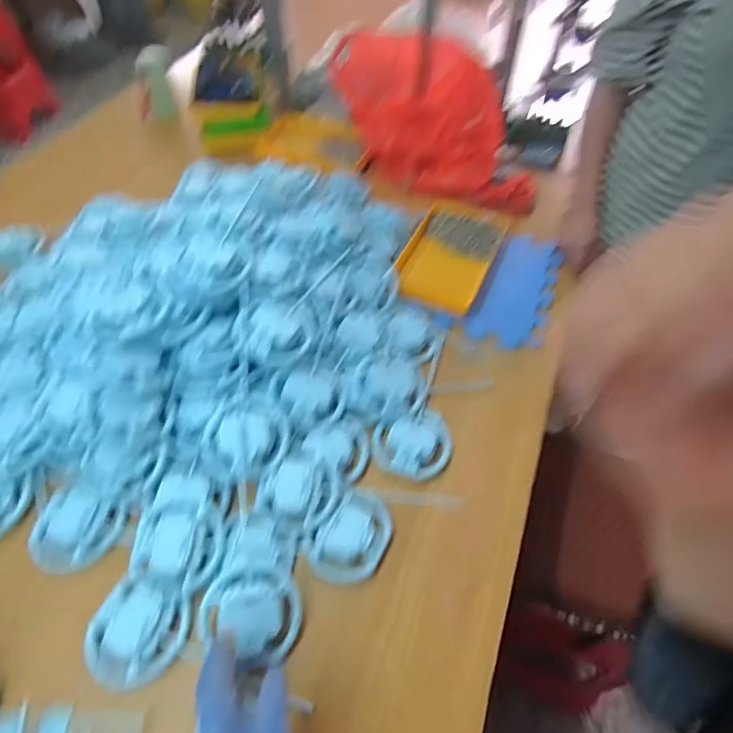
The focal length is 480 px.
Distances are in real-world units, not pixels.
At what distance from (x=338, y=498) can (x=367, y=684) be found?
0.195 metres

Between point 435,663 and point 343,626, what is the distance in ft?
0.344

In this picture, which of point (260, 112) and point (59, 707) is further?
point (260, 112)

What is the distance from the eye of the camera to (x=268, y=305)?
26.10 inches

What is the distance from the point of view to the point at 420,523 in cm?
59.5

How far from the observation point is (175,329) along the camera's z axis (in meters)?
0.640

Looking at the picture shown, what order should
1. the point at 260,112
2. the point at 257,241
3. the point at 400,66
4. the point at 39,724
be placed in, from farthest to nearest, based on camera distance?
the point at 260,112 → the point at 400,66 → the point at 257,241 → the point at 39,724

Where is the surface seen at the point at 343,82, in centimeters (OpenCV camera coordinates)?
(-5.4, -66.7, 112.3)

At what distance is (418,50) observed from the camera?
101.5 centimetres

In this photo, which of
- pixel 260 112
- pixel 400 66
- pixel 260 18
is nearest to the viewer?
pixel 400 66

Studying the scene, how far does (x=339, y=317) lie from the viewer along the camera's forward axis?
72.9 cm

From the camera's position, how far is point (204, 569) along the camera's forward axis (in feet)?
1.778

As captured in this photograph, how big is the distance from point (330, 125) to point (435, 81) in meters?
0.289

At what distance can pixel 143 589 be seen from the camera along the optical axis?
0.521 m

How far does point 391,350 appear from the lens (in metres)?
0.724

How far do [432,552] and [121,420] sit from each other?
41.1 cm

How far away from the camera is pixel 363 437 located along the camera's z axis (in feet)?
2.147

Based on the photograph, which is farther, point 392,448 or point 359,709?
point 392,448

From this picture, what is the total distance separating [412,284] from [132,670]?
0.638 metres

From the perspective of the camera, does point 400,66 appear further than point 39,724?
Yes

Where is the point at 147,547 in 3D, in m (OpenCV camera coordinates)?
(-0.247, 0.204, 0.539)

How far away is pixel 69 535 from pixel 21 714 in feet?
0.563

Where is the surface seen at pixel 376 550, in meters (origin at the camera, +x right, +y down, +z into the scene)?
(0.011, 0.218, 0.566)
